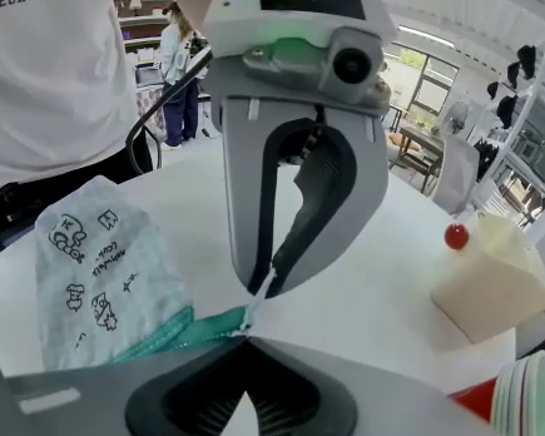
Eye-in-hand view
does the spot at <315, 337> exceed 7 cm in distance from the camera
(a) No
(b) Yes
(b)
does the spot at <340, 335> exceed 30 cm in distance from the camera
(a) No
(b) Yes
(a)
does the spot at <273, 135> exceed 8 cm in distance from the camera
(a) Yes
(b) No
(a)
